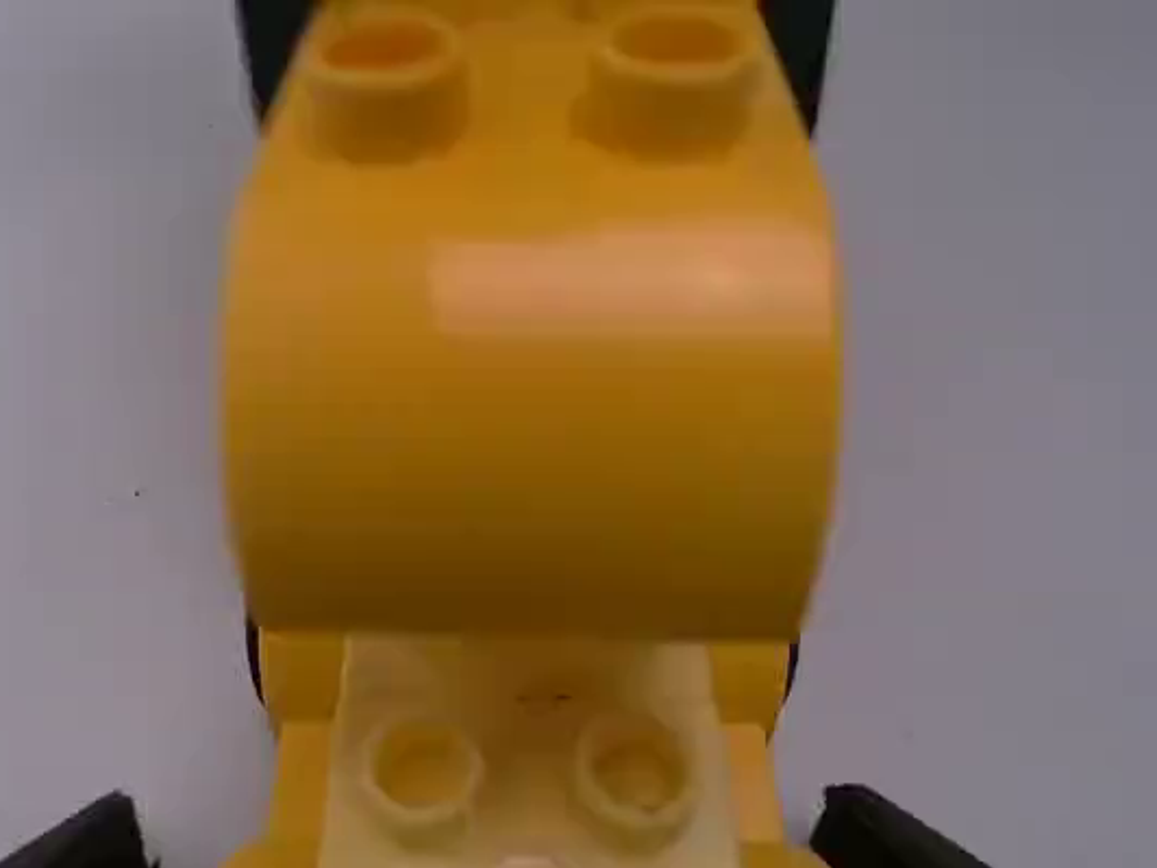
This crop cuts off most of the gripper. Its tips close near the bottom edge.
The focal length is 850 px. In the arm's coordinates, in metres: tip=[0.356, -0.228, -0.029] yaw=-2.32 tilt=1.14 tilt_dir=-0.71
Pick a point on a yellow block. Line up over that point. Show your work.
Yellow block: at (529, 455)
Spot straight below the gripper: (484, 838)
Gap right in the image ≈ 0.007 m
Gap up in the image ≈ 0.000 m
Image right, in the arm's axes = (cos(yaw), sin(yaw)) = (cos(-2.32), sin(-2.32)) = (-0.681, -0.732)
Image up, in the arm's axes = (-sin(yaw), cos(yaw)) = (0.732, -0.681)
Move = gap right · image right + gap up · image up = 0.007 · (-0.681, -0.732) + 0.000 · (0.732, -0.681) = (-0.005, -0.005) m
Target = tip + move = (0.356, -0.228) + (-0.005, -0.005) = (0.351, -0.233) m
Length of the move = √((-0.005)² + (-0.005)²) = 0.007 m
Lined up before the move (within 0.02 m)? 0.007 < 0.02, so yes
